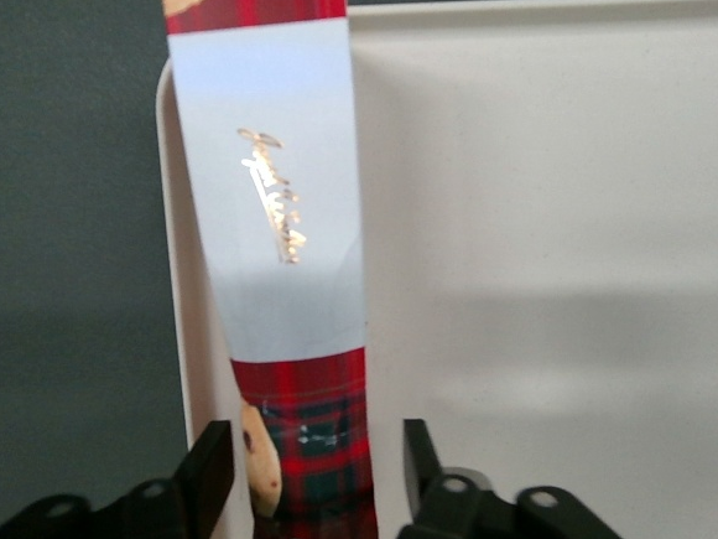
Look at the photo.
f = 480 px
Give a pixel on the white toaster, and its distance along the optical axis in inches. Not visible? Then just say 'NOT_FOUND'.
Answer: NOT_FOUND
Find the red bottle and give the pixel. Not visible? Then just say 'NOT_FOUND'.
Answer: NOT_FOUND
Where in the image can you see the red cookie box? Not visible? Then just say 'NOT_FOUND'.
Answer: column 275, row 223
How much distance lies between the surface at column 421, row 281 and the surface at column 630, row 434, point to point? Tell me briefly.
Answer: Looks like 4.4 inches.
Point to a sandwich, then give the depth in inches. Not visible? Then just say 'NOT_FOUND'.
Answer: NOT_FOUND
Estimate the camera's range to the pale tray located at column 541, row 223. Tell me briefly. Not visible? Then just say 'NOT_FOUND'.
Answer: About 7.4 inches.
